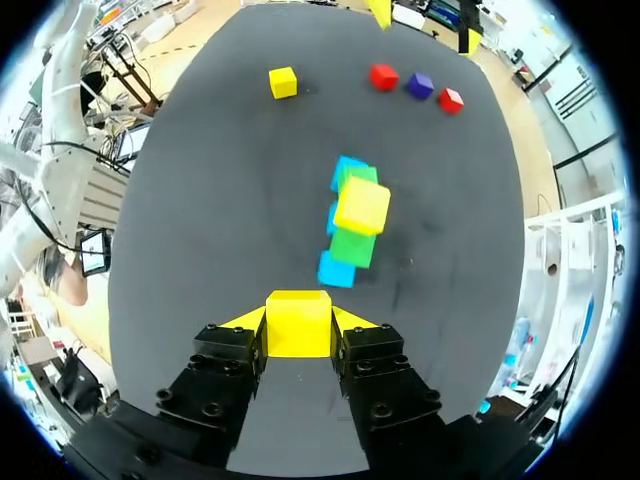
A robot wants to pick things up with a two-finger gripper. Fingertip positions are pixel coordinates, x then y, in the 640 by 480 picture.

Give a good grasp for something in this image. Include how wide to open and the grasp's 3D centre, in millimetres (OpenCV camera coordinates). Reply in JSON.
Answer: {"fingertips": [[433, 85], [462, 123]], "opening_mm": 85, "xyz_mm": [242, -222, 250]}

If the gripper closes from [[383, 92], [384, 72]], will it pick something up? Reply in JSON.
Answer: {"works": true}

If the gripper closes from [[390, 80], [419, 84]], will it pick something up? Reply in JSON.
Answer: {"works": false, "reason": "finger_hits_object"}

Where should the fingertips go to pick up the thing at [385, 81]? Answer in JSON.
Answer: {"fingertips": [[371, 84], [400, 87]]}

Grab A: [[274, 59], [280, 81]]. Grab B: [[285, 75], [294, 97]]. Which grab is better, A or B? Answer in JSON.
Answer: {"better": "B", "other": "finger_hits_object"}

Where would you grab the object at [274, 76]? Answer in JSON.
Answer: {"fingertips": [[263, 90], [302, 83]]}

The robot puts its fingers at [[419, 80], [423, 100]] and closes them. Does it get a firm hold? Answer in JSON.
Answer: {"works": true}

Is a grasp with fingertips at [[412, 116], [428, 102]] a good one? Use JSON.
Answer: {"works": false, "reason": "misses"}

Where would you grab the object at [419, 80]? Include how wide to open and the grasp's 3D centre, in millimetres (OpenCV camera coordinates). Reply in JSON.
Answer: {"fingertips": [[400, 82], [435, 95]], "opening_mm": 69, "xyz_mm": [183, -235, 249]}

